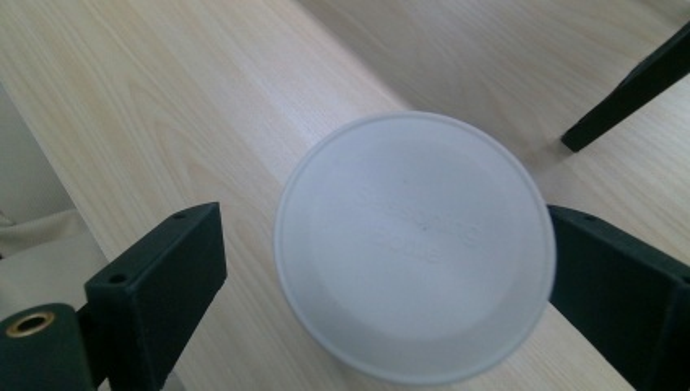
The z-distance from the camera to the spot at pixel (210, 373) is 22 centimeters.
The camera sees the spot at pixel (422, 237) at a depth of 8 centimeters.
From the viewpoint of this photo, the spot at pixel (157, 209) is 26 centimeters away.
